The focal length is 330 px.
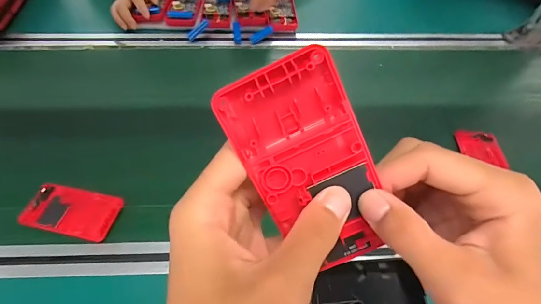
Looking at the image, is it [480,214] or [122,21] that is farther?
[122,21]

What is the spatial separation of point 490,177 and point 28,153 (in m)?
0.918

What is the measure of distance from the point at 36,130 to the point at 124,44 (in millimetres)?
333

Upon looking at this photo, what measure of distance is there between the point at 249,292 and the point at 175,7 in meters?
0.699

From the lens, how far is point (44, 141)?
80.6cm

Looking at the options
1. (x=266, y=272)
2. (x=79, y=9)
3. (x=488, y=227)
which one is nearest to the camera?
(x=266, y=272)

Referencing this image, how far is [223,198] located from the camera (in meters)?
0.165

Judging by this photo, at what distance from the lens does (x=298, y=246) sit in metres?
0.155

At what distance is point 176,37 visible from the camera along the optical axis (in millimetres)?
689

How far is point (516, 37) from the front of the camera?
2.325ft

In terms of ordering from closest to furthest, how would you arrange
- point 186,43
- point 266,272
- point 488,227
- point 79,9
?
point 266,272
point 488,227
point 186,43
point 79,9

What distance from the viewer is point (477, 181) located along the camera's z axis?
0.556 ft

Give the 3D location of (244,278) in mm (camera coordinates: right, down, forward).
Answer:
(-11, 55, 146)

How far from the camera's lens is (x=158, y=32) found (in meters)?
0.692

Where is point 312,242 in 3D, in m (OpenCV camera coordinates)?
(0.020, 0.043, 0.159)

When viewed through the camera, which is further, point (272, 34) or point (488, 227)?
point (272, 34)

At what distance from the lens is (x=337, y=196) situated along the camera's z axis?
0.175 m

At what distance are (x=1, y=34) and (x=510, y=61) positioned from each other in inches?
41.16

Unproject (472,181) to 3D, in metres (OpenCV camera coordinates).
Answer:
(0.102, 0.015, 0.170)

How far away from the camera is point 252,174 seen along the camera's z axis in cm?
17.6

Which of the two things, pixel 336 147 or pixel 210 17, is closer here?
pixel 336 147

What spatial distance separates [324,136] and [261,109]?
0.035 meters

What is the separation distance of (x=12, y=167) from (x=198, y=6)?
565mm
